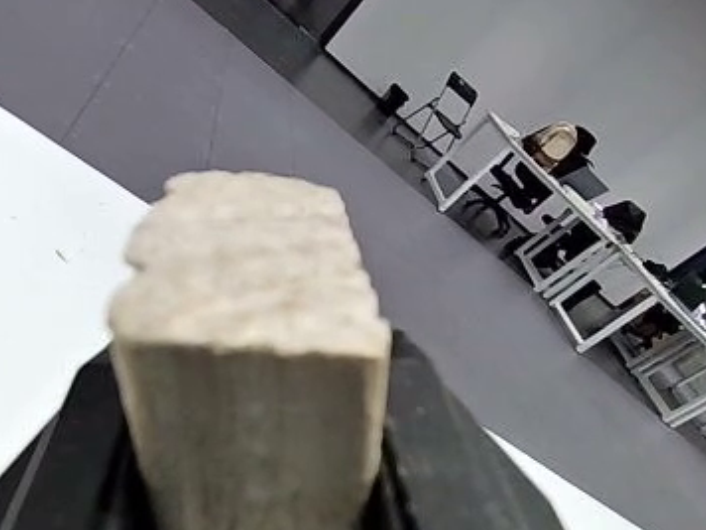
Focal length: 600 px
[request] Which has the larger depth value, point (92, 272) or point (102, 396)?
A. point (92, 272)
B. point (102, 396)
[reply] A. point (92, 272)
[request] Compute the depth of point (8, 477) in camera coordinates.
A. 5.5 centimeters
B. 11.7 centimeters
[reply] A. 5.5 centimeters
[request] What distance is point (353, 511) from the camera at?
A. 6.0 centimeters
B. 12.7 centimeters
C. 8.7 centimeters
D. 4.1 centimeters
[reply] A. 6.0 centimeters
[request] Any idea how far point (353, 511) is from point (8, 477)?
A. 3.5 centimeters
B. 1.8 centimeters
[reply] A. 3.5 centimeters
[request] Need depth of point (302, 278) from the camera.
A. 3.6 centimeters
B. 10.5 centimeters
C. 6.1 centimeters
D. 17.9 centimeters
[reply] C. 6.1 centimeters
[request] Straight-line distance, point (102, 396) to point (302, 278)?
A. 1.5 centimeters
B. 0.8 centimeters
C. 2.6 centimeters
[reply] C. 2.6 centimeters
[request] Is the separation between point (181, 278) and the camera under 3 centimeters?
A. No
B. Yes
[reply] A. No
